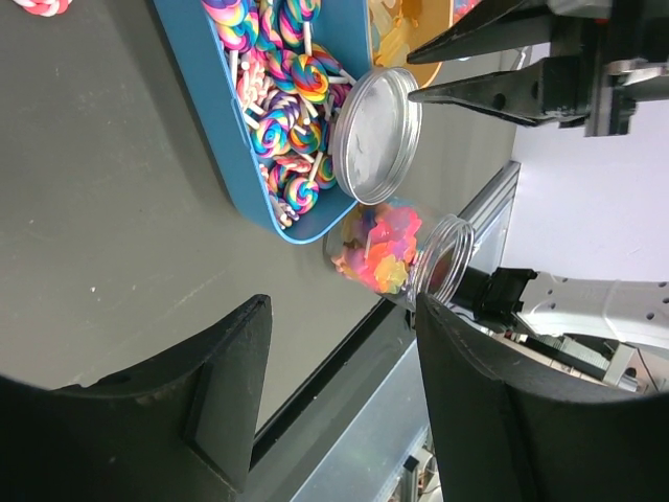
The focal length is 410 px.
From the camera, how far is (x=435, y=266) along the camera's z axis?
1.073 feet

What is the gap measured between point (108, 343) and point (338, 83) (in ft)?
0.646

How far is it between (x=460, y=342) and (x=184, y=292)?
19.6 centimetres

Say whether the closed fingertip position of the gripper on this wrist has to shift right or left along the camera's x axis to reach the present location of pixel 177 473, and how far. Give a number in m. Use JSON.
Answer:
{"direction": "left", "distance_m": 0.029}

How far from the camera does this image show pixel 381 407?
2.026ft

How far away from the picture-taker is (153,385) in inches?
2.72

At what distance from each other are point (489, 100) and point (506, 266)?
79.7cm

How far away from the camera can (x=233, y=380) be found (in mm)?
99

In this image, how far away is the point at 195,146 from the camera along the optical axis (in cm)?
22.0

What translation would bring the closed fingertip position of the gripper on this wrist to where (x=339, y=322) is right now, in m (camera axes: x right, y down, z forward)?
(-0.002, 0.054, 0.276)

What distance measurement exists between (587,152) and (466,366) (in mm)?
742

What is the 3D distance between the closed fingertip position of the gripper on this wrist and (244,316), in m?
0.042

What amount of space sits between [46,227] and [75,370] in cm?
8.1

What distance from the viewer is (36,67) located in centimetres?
15.3

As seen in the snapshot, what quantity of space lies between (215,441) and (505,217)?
2.686ft

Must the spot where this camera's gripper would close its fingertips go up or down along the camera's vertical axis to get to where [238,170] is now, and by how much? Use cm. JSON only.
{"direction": "up", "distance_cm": 6.1}

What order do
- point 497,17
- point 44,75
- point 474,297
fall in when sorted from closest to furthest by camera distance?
1. point 44,75
2. point 497,17
3. point 474,297

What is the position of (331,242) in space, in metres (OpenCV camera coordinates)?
(-0.007, -0.008, 0.347)

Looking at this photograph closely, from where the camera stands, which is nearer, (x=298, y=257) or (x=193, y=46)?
(x=193, y=46)

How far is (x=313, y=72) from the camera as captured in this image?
0.225 meters

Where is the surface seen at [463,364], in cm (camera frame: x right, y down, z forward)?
(2.6, 2.4, 8.7)

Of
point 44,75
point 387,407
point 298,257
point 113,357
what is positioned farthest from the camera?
point 387,407

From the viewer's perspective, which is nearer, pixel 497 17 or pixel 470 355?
pixel 470 355

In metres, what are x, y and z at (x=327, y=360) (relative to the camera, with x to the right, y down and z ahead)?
(-0.013, 0.119, 0.448)

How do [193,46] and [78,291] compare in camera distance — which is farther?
[78,291]

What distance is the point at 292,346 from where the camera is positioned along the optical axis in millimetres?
370

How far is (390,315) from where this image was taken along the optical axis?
1.720 feet
